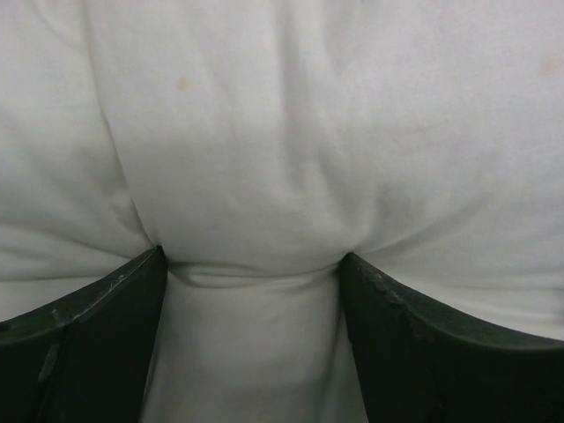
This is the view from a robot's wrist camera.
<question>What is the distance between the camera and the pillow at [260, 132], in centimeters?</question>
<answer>11.4 centimeters</answer>
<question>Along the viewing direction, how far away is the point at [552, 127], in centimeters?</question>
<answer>12.6 centimeters</answer>
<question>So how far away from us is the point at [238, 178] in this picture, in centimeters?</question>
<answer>11.6 centimeters</answer>
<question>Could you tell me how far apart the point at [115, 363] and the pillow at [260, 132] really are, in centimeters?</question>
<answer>7.4 centimeters</answer>
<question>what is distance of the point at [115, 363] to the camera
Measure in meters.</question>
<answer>0.092 meters</answer>
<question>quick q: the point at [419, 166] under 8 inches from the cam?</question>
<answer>Yep</answer>
